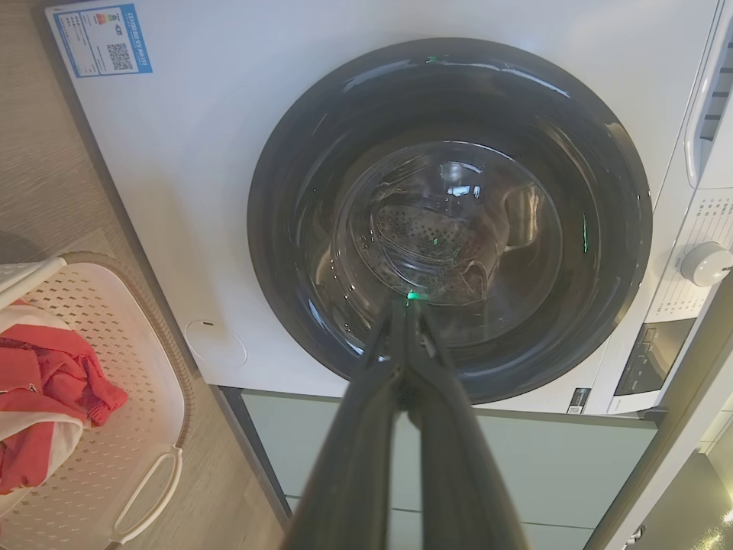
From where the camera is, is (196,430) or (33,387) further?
(196,430)

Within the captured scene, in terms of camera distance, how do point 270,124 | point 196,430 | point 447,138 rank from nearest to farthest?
1. point 447,138
2. point 270,124
3. point 196,430

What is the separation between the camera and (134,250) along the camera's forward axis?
59.8 centimetres

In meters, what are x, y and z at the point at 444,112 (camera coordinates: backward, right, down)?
(-0.365, 0.078, -0.164)

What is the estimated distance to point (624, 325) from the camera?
46.4 centimetres

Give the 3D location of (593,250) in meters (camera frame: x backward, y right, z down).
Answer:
(-0.393, 0.257, -0.027)

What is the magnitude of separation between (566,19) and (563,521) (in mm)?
977

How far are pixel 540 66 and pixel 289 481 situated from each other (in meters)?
1.01

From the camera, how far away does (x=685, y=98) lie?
1.017 feet

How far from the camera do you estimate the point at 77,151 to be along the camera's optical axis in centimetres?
51.8

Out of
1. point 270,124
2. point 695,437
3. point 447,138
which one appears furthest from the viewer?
point 695,437

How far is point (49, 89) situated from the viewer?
0.48 m

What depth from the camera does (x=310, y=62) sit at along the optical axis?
1.262 feet

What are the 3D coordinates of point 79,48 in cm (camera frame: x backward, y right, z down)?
(-44.6, -33.1, -26.2)

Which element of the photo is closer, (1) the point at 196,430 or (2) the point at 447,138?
(2) the point at 447,138

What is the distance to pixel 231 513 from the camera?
0.93m

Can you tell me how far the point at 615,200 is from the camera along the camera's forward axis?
0.35m

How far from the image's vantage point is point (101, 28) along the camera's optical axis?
1.397ft

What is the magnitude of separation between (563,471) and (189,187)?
0.81 m

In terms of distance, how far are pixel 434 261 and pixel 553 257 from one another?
15.2 centimetres

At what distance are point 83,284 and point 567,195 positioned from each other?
0.53 m

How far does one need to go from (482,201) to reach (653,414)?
49.8cm
